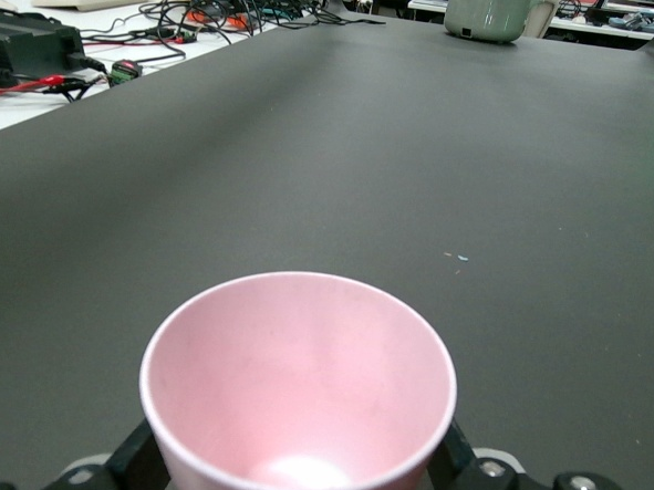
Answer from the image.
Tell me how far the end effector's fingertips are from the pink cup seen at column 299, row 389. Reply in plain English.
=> Right now, the pink cup seen at column 299, row 389 is 2.2 centimeters from the gripper tips.
